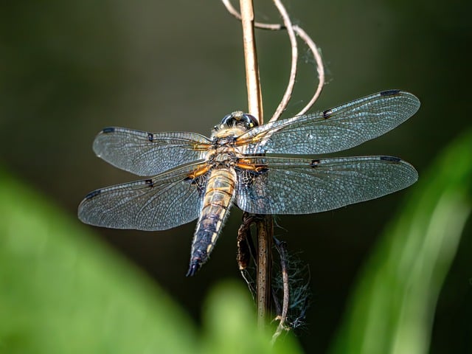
### length the dragonfly please
Tell me briefly.
close to 7 cm

